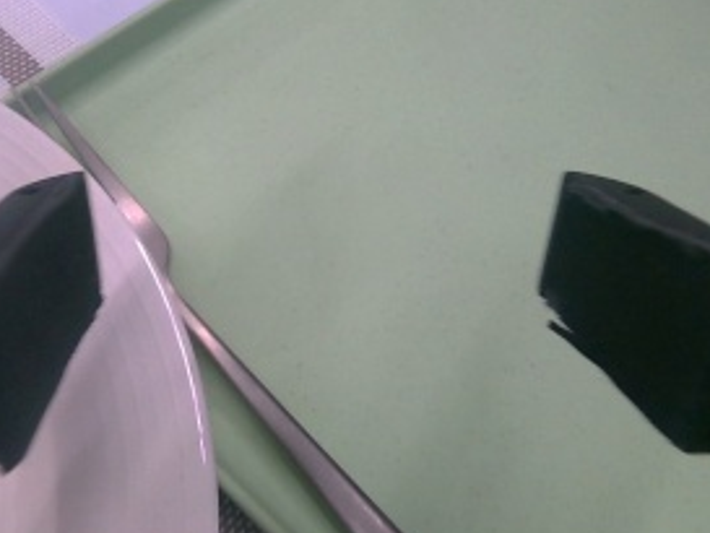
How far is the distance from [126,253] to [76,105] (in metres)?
0.070

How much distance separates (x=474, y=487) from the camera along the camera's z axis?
6.12 inches

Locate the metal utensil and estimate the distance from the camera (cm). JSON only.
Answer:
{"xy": [256, 396], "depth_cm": 14.5}

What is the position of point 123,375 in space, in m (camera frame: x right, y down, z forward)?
(-0.048, 0.023, 0.112)

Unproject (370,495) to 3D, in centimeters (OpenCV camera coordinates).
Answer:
(0.4, 5.8, 14.6)

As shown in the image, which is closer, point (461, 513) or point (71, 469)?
point (71, 469)

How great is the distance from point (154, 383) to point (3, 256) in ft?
0.169

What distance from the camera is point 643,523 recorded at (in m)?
0.166

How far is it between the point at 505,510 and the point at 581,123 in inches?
5.32

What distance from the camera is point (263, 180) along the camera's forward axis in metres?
0.168

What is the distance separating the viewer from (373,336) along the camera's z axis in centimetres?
16.1

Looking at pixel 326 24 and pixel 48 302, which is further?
pixel 326 24

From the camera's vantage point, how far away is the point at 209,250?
0.513 ft

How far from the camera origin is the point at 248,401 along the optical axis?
0.473 ft

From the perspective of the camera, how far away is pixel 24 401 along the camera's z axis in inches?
2.82

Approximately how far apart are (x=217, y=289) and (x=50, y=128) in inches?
2.65

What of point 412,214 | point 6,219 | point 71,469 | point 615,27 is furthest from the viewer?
point 615,27

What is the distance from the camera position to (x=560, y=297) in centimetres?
10.1
